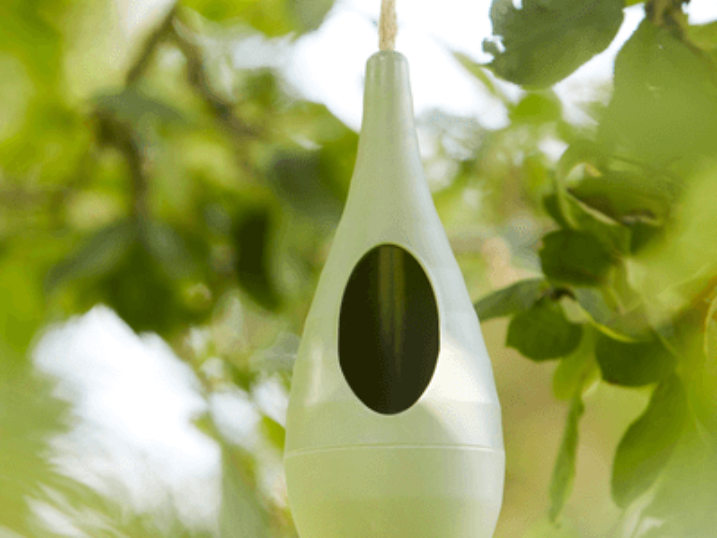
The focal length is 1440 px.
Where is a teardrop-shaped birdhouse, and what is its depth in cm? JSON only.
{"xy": [392, 385], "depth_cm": 72.9}
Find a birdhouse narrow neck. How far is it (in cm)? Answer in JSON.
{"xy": [387, 128], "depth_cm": 75.0}
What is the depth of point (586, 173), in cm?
88.7
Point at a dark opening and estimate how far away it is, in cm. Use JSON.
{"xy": [389, 330], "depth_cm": 74.4}
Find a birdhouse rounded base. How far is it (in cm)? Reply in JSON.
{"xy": [396, 519], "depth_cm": 69.3}
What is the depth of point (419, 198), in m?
0.740
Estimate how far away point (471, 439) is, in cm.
70.7
